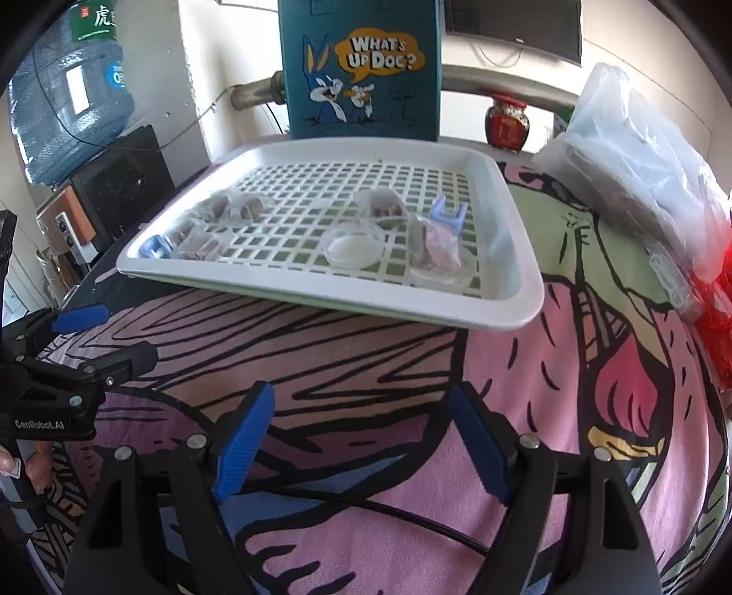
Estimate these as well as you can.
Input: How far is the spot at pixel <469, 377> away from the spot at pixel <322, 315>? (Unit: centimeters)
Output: 8.9
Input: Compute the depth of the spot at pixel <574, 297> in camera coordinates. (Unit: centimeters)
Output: 15.8
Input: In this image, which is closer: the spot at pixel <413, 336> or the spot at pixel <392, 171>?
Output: spot at pixel <413, 336>
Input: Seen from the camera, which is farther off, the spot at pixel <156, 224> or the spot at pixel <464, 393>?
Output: spot at pixel <156, 224>
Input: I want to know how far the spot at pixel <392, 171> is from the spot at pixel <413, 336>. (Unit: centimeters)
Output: 20.1
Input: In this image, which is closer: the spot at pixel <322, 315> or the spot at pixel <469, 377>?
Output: spot at pixel <469, 377>
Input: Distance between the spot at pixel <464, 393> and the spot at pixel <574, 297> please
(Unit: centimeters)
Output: 13.4
